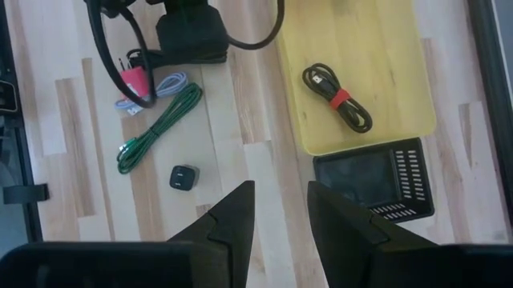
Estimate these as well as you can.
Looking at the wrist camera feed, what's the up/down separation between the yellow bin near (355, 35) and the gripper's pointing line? 3.0 inches up
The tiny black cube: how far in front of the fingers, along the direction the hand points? 8.6 inches
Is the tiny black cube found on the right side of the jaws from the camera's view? no
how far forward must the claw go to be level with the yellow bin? 13.9 inches
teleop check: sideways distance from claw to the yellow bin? 5.8 inches right
